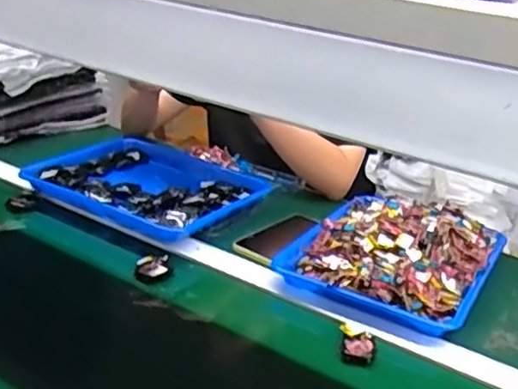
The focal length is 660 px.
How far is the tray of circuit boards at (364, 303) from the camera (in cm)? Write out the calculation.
Edge pixels: (280, 251), (466, 319)
Real size: about 26.9 cm
Apparent size = sqrt((466 - 280)^2 + (319 - 251)^2) = 198 px
Distance = focal length * real size / apparent size = 660 * 26.9 / 198 = 89.7 cm
